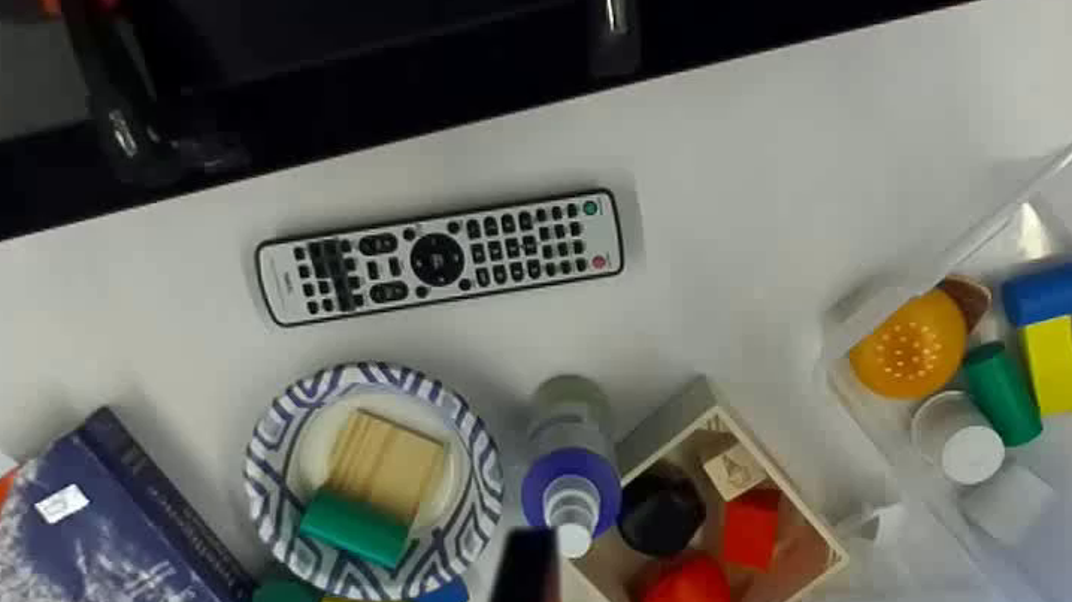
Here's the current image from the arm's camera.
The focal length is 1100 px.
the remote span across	47 mm
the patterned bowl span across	146 mm
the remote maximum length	201 mm
